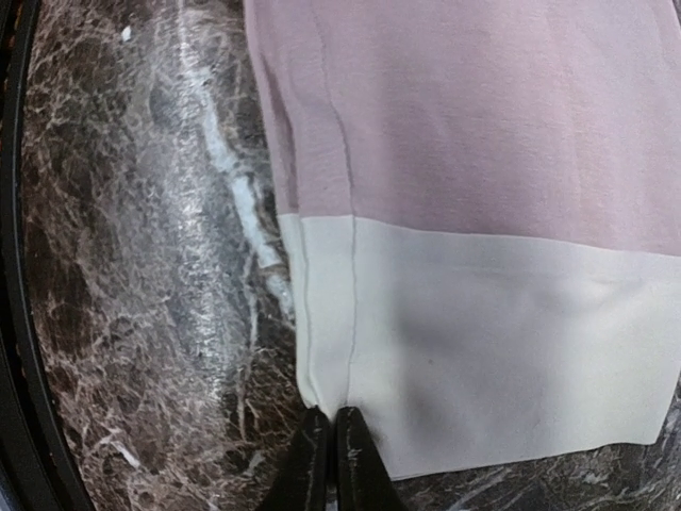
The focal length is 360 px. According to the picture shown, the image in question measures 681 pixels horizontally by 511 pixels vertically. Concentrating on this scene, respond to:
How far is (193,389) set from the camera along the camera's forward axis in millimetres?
93

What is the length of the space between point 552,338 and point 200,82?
0.124m

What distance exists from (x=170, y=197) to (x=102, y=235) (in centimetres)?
2.4

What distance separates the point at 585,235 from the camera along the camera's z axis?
3.58 inches

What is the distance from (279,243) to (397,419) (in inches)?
2.30

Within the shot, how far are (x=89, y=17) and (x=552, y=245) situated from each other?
16.1 cm

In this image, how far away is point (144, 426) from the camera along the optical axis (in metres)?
0.093

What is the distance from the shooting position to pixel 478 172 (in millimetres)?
89

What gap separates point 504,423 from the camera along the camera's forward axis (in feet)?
0.314

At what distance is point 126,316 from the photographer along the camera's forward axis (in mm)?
91

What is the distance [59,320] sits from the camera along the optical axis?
9.0cm

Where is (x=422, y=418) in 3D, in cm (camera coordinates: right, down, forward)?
(2.6, 4.6, 9.4)

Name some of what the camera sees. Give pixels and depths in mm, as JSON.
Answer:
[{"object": "cream panel", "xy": [479, 341], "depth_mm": 93}]

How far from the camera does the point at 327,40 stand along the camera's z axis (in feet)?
0.279

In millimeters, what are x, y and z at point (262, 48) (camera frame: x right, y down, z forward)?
(-18, -55, 85)
